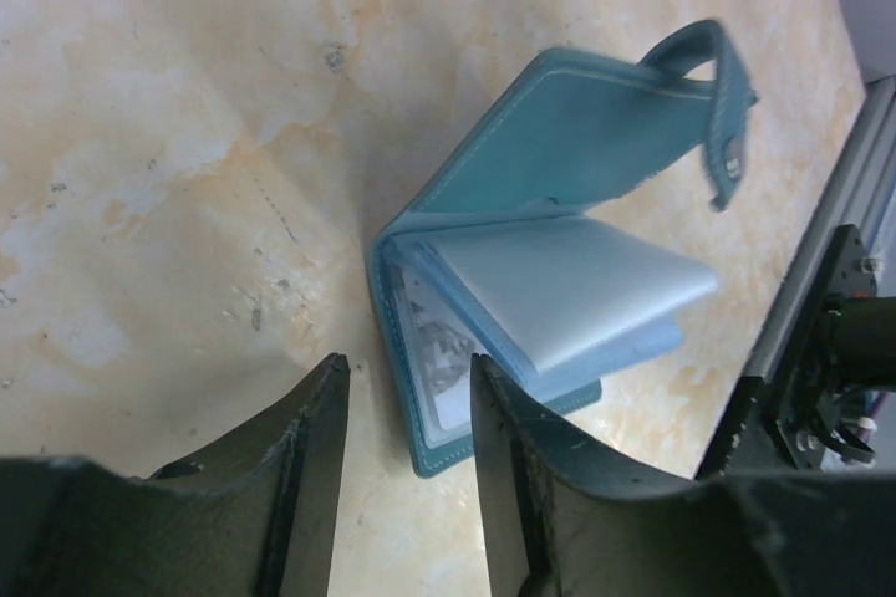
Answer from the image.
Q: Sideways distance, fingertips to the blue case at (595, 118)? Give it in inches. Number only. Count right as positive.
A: +1.9
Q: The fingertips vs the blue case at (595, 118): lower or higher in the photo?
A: lower
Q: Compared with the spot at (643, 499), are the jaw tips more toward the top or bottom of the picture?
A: top
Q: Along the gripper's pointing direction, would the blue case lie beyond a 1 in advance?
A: yes
